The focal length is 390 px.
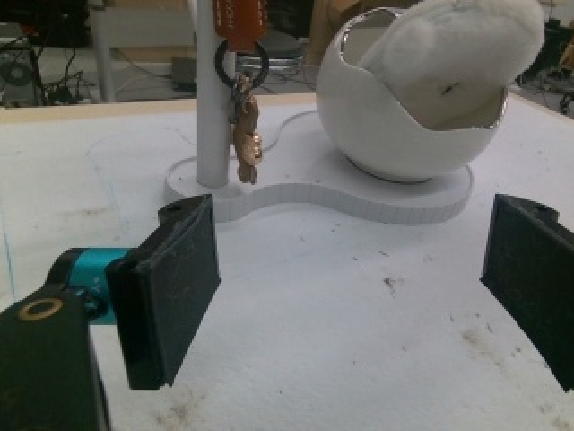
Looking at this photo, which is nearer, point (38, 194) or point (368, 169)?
point (38, 194)

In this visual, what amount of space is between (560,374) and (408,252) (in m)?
0.170

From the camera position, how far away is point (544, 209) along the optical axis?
9.0cm

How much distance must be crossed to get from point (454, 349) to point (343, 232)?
0.096 m

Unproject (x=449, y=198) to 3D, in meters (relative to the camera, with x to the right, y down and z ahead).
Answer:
(0.121, -0.013, 0.280)

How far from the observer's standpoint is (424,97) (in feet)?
0.892

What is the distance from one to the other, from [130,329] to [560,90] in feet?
13.676

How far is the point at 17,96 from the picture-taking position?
1.314 metres

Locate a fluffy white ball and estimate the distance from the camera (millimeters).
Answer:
[461,42], 210 millimeters

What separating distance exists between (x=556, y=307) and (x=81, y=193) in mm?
249

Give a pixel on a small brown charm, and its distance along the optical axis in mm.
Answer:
(244, 139), 222 mm

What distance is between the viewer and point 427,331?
0.192 metres

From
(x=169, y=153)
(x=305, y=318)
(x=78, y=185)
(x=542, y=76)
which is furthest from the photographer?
(x=542, y=76)

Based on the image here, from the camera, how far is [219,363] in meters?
0.164

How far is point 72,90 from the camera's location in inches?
66.03

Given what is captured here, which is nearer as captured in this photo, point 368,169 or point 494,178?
point 368,169

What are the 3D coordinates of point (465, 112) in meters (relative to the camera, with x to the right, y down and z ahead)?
(0.135, -0.078, 0.282)

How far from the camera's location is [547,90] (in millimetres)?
3322

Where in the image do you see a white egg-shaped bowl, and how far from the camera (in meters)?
(404, 115), 0.227 meters

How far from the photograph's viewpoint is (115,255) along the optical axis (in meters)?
0.081

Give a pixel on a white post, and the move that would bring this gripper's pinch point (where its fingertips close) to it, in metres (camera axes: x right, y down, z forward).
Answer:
(210,108), offset (-0.062, -0.066, 0.111)
